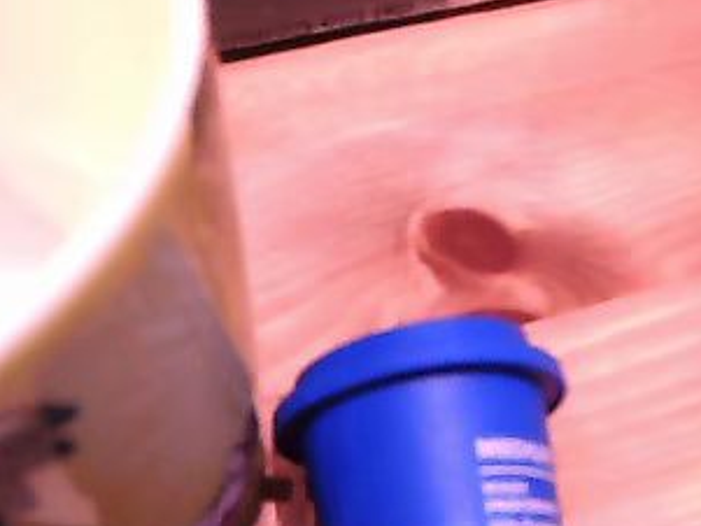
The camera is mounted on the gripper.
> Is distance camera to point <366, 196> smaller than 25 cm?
yep
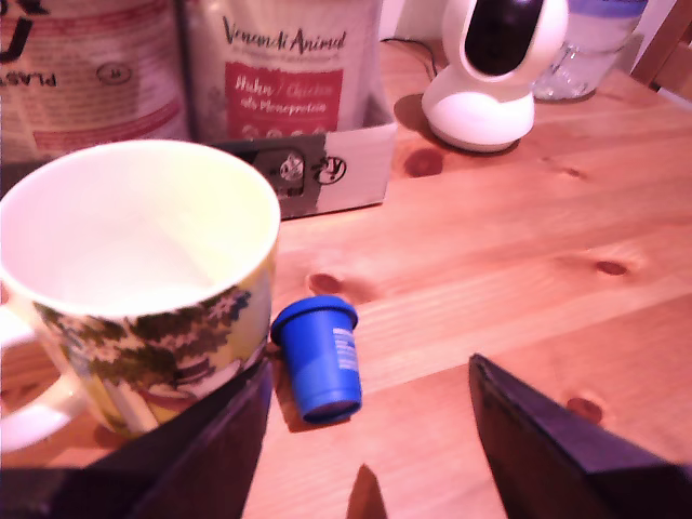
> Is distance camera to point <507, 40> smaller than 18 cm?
nope
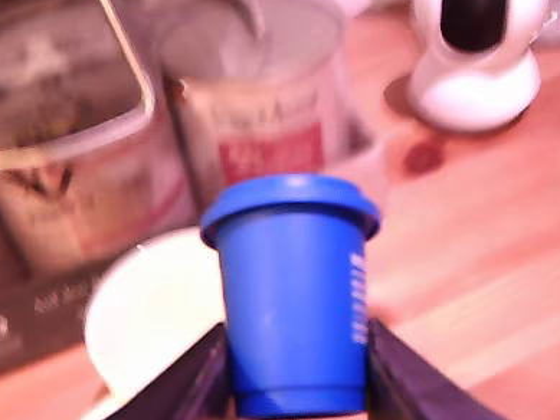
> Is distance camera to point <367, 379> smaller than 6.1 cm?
nope
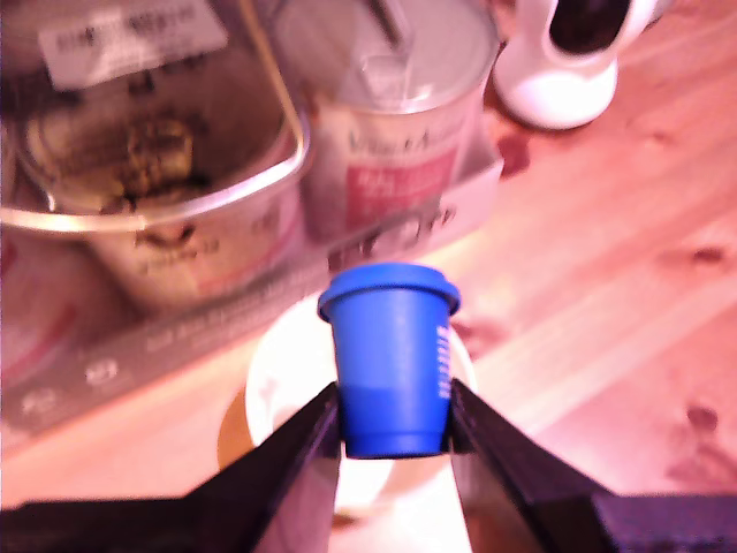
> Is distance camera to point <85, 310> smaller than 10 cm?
nope
